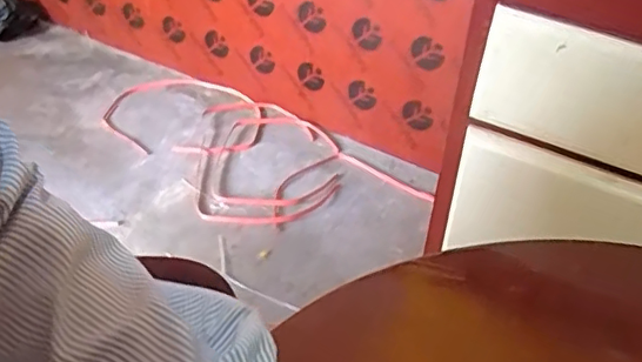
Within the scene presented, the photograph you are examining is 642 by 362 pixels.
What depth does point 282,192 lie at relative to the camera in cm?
134.4

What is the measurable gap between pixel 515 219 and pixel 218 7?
101.7cm

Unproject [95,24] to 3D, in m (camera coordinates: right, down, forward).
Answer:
(-0.625, -0.436, 1.809)

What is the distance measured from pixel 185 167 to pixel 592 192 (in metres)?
0.951

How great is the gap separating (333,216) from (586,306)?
706 millimetres

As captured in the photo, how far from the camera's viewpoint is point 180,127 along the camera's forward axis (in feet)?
5.154

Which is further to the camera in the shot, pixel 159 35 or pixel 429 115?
pixel 159 35

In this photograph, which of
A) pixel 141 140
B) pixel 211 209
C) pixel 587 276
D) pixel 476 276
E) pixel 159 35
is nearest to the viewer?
pixel 587 276

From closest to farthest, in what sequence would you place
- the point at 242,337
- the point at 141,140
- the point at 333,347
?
the point at 242,337
the point at 333,347
the point at 141,140

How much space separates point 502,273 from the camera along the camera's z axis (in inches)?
27.69

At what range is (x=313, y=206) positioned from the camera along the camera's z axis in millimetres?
1318

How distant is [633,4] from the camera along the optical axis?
0.566 m

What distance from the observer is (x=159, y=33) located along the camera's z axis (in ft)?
5.559

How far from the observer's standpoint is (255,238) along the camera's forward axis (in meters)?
1.236

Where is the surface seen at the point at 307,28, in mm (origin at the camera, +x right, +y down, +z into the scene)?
(-29, -330, 1412)

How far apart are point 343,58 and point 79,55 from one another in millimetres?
880

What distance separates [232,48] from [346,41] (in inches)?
12.95

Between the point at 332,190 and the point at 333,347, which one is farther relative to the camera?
the point at 332,190

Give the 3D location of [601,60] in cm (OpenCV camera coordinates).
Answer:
(25.4, -10.9, 59.1)

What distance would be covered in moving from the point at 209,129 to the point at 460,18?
638 millimetres

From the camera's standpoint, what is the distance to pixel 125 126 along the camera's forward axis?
1547mm

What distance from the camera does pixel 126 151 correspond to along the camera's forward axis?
149.7 cm

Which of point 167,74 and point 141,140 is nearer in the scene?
point 141,140
